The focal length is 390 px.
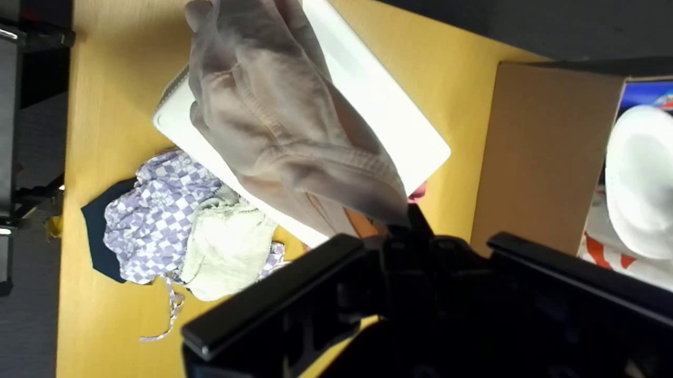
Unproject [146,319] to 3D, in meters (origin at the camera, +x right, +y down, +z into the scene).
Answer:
(-0.376, 0.261, 0.770)

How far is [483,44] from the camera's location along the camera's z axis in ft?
2.354

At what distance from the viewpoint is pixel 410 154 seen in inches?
22.91

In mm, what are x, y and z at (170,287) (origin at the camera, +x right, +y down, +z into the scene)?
(-321, 193, 749)

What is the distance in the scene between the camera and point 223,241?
0.617 meters

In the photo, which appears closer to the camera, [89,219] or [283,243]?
[89,219]

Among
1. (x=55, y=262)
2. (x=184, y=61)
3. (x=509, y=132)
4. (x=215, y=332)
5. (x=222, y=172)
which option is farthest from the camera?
(x=55, y=262)

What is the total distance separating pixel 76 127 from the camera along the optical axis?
2.007 feet

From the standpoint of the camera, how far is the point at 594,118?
553mm

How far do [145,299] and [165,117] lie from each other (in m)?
0.435

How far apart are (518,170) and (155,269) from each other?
656 millimetres

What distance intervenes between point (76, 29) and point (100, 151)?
0.609ft

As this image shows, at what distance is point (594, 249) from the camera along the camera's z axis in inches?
26.12

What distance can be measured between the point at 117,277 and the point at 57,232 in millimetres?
136

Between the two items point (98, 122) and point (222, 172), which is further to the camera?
point (98, 122)

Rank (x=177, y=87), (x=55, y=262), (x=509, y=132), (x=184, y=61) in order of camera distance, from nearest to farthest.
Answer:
(x=177, y=87), (x=184, y=61), (x=509, y=132), (x=55, y=262)

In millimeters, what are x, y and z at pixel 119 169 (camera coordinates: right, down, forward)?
(-365, -32, 650)

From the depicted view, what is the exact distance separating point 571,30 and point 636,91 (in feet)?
4.066

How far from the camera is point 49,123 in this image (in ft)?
4.108

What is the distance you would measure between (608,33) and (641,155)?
1.372m

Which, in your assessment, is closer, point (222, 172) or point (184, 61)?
point (222, 172)

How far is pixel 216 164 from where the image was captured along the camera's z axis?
20.49 inches

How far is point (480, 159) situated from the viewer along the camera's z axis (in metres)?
0.813
